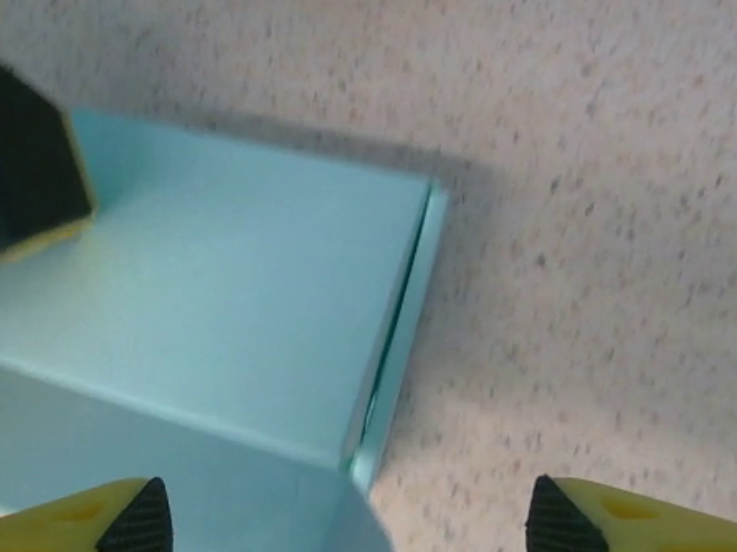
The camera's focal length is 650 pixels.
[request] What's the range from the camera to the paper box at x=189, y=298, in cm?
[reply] About 19.2 centimeters.
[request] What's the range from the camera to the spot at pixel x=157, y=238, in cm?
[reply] About 20.2 centimeters.
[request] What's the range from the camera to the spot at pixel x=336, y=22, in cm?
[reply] About 28.6 centimeters.
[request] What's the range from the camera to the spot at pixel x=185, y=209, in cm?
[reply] About 20.7 centimeters.
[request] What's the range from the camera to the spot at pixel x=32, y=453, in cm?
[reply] About 17.1 centimeters.
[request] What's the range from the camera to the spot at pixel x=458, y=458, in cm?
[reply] About 23.4 centimeters.
